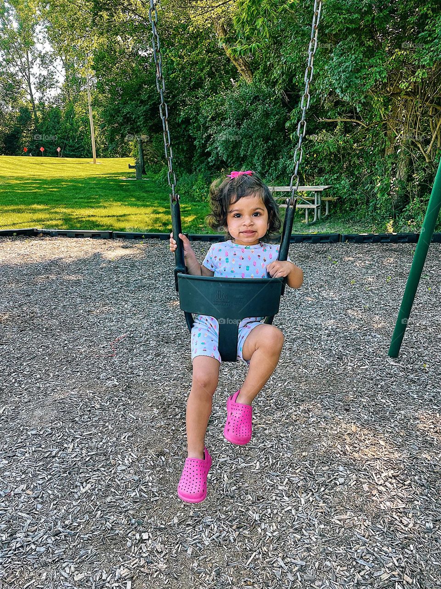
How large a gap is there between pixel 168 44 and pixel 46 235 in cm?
687

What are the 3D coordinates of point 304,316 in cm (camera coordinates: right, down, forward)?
(67, 17, 362)

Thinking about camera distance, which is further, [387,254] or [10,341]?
[387,254]

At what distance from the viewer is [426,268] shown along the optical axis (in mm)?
4809

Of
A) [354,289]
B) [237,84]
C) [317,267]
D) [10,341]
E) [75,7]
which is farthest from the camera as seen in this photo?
[75,7]

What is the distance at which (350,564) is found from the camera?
1.42 m

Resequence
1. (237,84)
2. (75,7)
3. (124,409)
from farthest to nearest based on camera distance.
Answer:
(75,7) → (237,84) → (124,409)

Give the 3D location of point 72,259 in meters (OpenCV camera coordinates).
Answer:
(-1.75, -0.42, 5.40)

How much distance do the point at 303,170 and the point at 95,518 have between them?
25.5 feet

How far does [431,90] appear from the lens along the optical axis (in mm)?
6277

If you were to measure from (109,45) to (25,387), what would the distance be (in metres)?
12.0

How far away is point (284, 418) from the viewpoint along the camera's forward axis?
222 cm

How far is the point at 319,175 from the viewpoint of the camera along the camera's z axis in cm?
840

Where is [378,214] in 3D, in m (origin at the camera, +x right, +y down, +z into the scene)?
(2.49, -1.26, 7.18)

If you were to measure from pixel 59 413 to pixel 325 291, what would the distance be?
8.86ft

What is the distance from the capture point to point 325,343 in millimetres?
3070

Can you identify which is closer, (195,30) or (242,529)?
(242,529)

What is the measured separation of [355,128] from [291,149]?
125cm

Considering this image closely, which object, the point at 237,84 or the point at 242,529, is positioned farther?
the point at 237,84

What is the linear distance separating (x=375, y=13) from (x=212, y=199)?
5248 mm

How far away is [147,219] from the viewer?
25.4 feet

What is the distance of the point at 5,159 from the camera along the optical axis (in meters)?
22.0

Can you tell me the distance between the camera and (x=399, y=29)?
6.05 m
